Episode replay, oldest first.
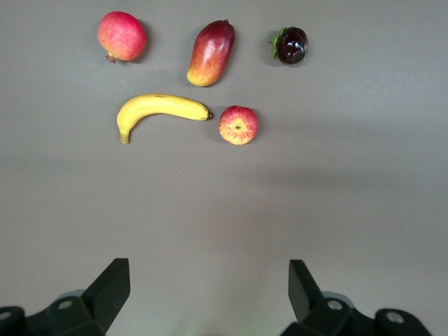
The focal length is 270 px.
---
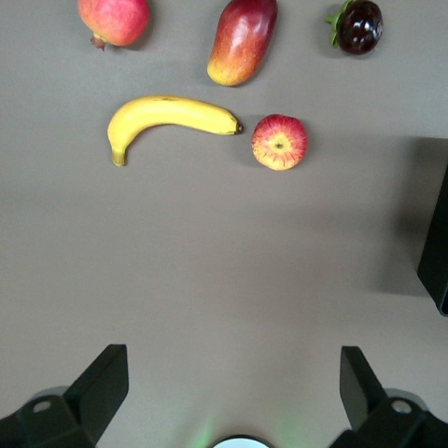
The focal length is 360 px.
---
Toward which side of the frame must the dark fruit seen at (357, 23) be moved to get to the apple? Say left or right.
left
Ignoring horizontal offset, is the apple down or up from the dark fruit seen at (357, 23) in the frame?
down
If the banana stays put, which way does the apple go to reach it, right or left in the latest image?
left
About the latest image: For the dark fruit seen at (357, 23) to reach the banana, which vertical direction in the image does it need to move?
down
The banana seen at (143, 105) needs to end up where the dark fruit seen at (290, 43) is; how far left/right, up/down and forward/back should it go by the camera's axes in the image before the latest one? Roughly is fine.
right 268mm, up 96mm, back 47mm
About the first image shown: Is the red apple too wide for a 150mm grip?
no
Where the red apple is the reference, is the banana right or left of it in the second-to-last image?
left
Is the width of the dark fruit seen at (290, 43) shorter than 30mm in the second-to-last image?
no
